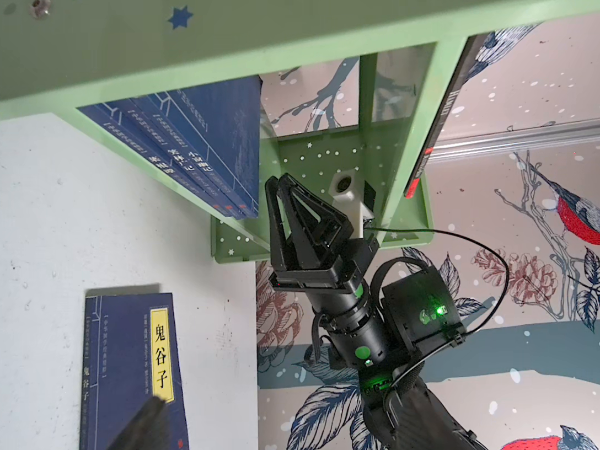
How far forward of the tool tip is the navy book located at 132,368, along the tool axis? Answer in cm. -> That'd be 19.0 cm.
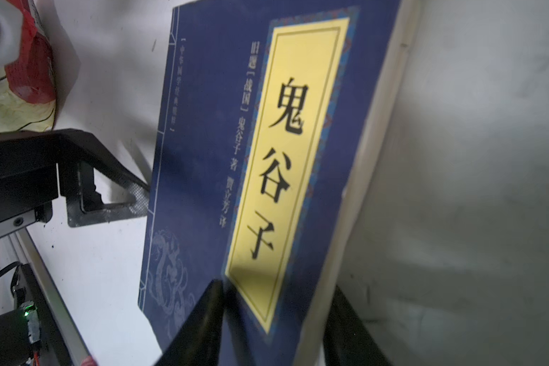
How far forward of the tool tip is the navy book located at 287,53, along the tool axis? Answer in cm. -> That'd be 2.7 cm.
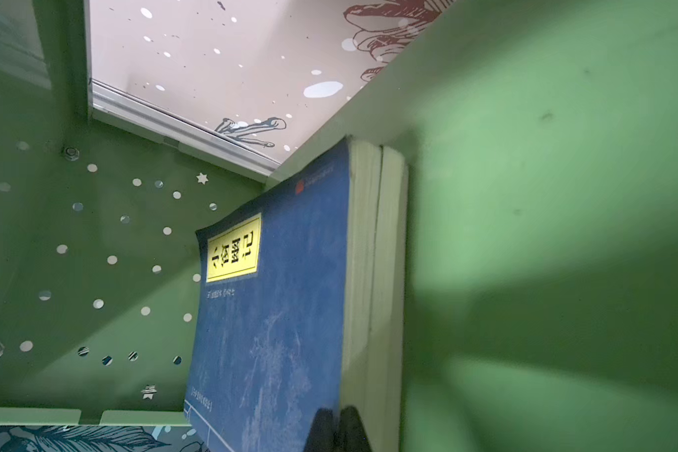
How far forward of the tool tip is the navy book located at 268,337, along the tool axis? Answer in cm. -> That'd be 5.0 cm.
